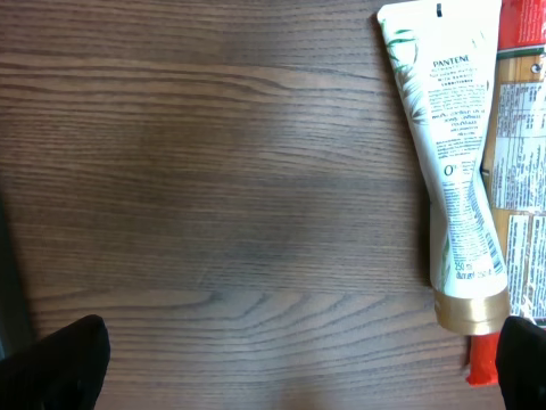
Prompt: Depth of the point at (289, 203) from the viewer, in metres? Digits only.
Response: 0.265

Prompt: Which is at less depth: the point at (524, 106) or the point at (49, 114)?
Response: point at (524, 106)

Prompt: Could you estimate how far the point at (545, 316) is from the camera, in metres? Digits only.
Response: 0.242

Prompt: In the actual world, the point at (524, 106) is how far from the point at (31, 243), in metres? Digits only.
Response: 0.347

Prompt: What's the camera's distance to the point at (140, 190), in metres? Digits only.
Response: 0.266

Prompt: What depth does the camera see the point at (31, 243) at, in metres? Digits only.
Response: 0.277

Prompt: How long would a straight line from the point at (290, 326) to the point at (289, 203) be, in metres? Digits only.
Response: 0.098

